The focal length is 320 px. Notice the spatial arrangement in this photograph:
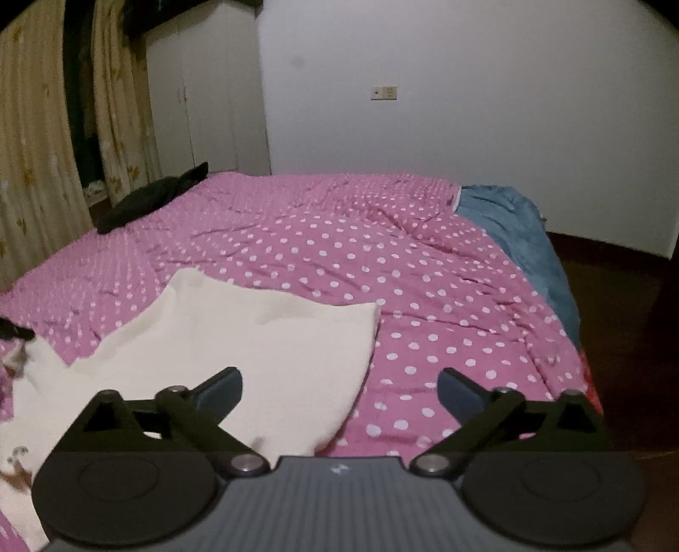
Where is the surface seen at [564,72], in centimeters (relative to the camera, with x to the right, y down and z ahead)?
(141.5, -139.4, 121.9)

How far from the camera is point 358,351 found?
0.907 feet

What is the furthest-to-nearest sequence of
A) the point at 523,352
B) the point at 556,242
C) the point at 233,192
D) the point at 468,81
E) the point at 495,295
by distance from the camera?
1. the point at 556,242
2. the point at 468,81
3. the point at 233,192
4. the point at 495,295
5. the point at 523,352

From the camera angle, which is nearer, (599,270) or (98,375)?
(98,375)

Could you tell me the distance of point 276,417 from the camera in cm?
20.8

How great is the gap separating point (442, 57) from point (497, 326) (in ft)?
6.376

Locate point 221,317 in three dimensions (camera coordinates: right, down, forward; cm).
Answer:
(-12.7, 2.5, 32.3)

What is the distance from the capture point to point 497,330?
1.057 ft

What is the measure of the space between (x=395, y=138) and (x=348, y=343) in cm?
193.5

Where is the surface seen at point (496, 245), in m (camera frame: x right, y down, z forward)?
(0.294, -0.091, 0.536)

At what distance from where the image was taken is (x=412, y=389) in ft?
0.825

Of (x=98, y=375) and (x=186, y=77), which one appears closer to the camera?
(x=98, y=375)

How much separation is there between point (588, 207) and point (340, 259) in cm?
220.2

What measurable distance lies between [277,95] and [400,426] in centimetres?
232.2

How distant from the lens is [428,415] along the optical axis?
22.7 cm

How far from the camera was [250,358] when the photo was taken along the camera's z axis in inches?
10.71

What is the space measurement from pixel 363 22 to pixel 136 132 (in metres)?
1.740

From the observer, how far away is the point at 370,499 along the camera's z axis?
4.6 centimetres

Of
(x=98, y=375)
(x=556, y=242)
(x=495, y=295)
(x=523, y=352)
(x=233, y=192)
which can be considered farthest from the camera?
(x=556, y=242)

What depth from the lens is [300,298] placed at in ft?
1.123

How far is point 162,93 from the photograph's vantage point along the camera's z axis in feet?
5.375

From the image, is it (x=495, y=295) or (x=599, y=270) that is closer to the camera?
(x=495, y=295)

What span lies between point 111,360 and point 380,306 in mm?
286
